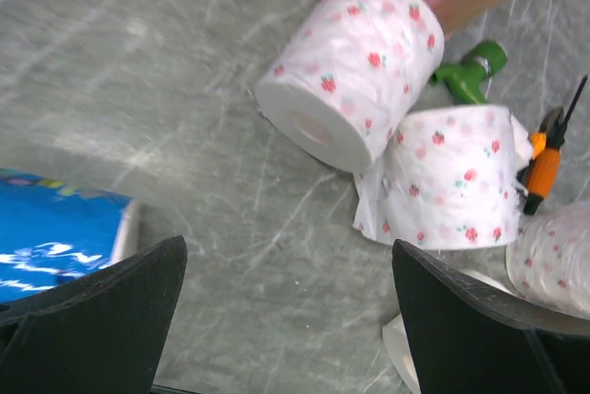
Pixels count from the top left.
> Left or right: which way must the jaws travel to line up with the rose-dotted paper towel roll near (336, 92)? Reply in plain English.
Right, no doubt.
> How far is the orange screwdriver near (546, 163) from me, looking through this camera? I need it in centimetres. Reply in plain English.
Roughly 42.3 cm.
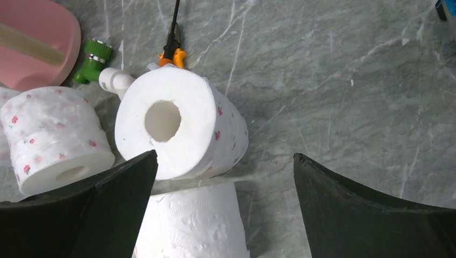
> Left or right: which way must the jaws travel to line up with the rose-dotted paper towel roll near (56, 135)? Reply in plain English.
Left, no doubt.
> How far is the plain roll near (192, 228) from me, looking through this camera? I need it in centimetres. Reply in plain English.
Roughly 20.5 cm.
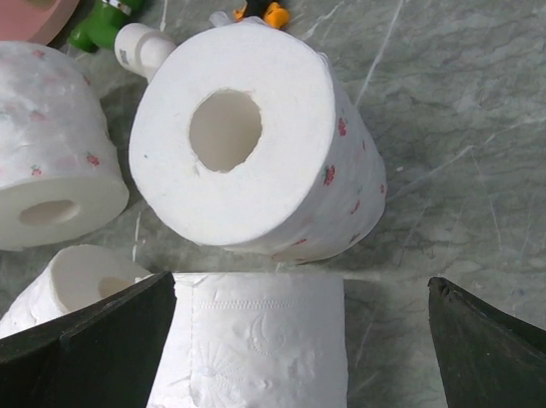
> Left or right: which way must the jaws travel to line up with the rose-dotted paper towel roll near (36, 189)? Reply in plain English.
Left, no doubt.
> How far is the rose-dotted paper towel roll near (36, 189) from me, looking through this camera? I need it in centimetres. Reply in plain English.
Roughly 28.3 cm.
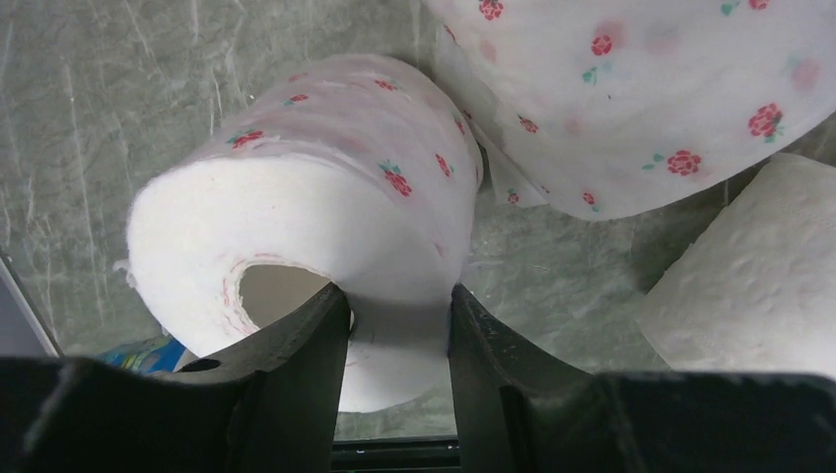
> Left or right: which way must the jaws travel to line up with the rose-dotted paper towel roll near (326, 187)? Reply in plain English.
Left, no doubt.
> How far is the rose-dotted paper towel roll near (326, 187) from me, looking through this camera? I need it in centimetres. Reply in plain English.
Roughly 11.3 cm.
